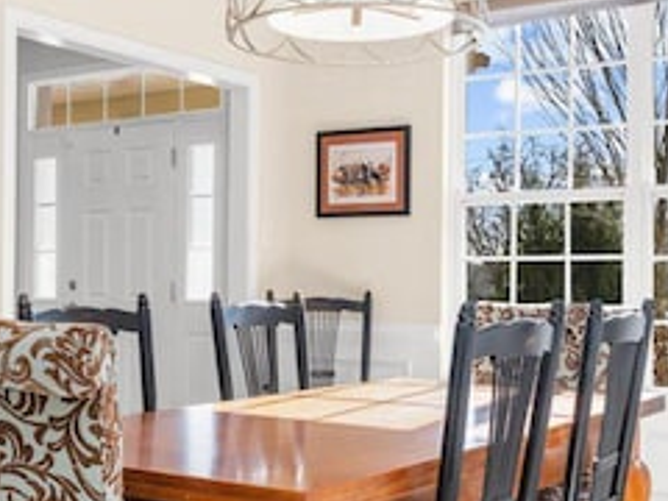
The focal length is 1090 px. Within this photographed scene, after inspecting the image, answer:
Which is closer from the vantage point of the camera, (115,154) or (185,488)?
(185,488)

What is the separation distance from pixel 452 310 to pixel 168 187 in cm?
167

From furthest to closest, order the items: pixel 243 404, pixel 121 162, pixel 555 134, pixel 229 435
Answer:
1. pixel 121 162
2. pixel 555 134
3. pixel 243 404
4. pixel 229 435

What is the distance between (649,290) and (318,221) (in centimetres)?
162

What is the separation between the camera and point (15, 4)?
405 cm

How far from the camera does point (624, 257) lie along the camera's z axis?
4652 millimetres

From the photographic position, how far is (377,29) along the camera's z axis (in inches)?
106

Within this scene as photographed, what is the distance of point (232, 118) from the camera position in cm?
536

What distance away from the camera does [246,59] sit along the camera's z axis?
5270mm

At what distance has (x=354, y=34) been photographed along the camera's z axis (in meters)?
2.70

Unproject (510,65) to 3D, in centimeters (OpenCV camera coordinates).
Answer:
(81, -85, 501)

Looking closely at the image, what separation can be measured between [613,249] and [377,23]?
236cm

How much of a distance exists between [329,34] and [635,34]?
2.40m

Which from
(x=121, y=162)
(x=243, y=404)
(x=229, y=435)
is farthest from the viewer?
(x=121, y=162)

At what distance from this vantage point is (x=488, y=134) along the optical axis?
505 centimetres

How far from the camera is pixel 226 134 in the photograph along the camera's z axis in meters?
5.47

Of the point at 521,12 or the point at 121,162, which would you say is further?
the point at 121,162

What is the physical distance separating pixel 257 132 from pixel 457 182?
1015 millimetres

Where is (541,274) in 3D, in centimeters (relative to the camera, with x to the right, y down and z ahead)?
(94, 11, 488)

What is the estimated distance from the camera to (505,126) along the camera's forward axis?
5009 mm

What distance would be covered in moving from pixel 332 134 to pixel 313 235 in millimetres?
497

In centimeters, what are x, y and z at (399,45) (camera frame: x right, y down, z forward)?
(30, -92, 493)

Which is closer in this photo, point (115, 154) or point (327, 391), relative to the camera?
point (327, 391)
